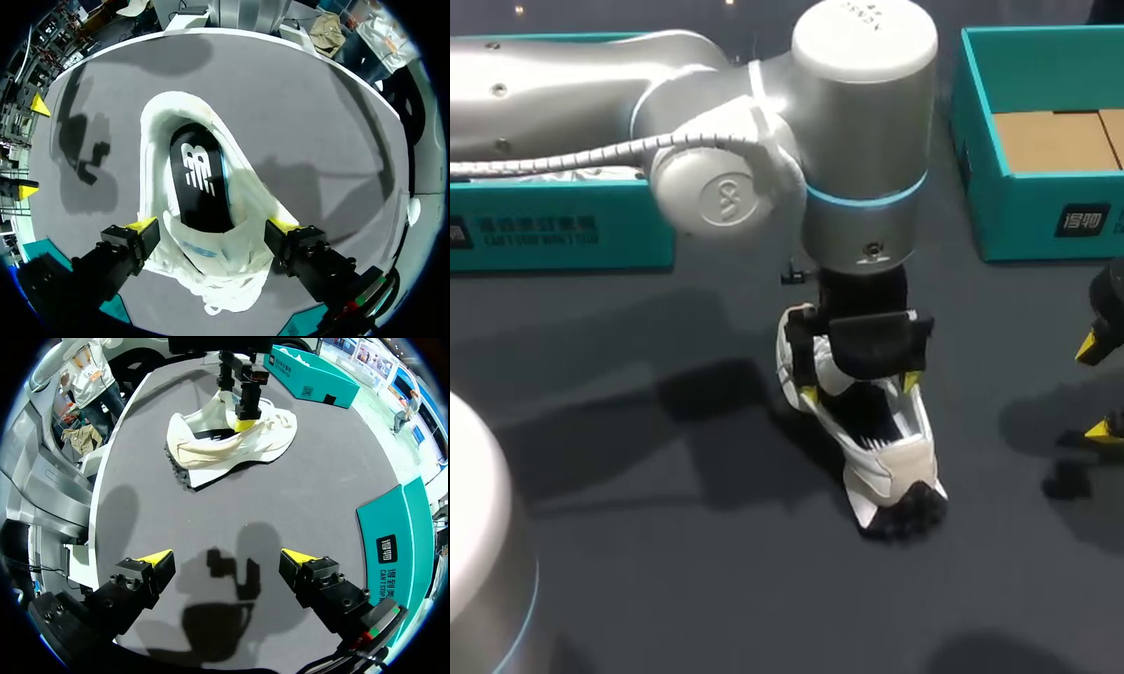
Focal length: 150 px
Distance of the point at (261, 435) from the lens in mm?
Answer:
238mm.
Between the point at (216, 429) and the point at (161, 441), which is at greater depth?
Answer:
The point at (161, 441).
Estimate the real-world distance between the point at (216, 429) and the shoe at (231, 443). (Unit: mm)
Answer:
73mm.
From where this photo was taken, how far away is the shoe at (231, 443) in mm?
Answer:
220mm.
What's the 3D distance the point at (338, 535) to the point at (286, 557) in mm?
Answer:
220mm.
